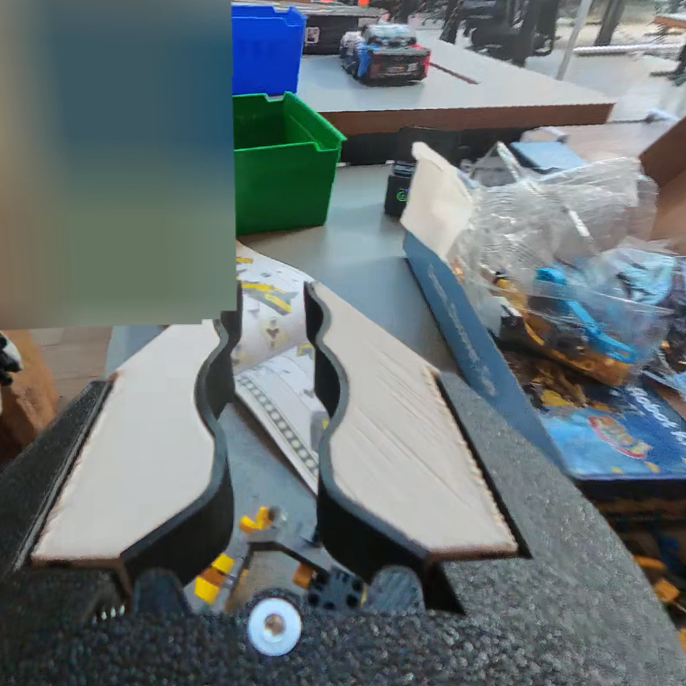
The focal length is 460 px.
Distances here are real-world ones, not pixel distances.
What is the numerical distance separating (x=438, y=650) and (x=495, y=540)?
2.1cm

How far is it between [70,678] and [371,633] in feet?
0.105

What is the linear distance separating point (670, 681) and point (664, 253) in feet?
1.534

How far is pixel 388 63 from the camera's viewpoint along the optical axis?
30.94 inches

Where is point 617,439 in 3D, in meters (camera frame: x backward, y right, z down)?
(-0.340, 0.179, 0.064)

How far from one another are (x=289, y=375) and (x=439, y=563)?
0.923 feet

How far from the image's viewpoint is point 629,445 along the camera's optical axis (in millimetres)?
337

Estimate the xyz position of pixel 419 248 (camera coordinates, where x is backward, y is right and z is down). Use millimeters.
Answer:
(-464, 69, -94)

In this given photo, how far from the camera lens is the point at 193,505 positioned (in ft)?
0.218

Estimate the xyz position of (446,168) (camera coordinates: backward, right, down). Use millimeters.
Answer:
(-333, 68, -123)

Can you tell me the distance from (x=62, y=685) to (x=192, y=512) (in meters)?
0.025

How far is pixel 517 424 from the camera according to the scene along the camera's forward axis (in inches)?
11.91

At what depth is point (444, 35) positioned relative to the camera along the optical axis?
3.346 meters

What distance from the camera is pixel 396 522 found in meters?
0.070

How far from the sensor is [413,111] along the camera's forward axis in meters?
0.693

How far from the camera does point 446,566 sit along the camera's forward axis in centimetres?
6.6

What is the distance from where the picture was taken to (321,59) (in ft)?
3.248
